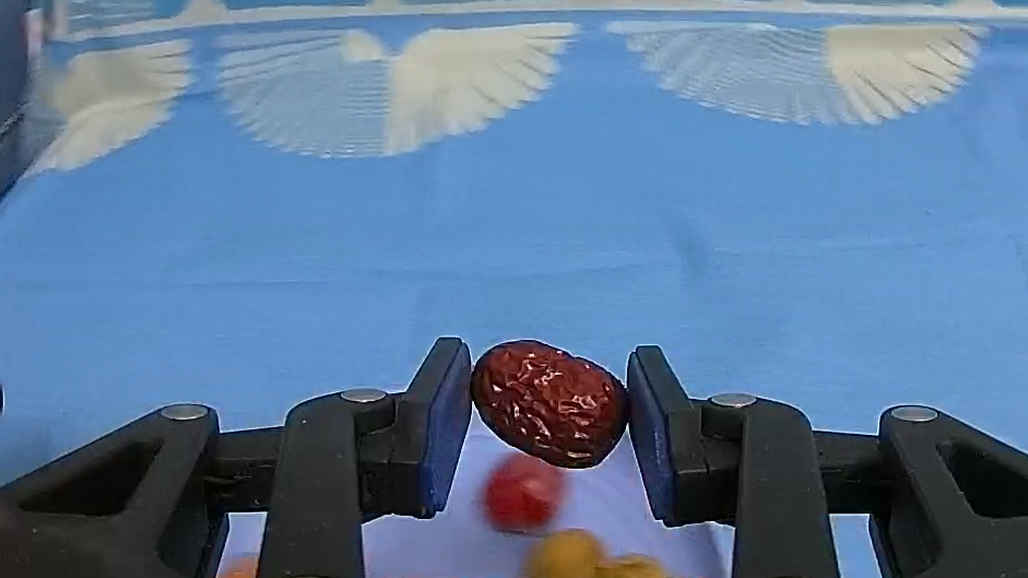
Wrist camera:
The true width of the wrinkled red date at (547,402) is two centimetres.
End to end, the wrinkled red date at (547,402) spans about three centimetres.
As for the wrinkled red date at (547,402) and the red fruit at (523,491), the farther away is the red fruit.
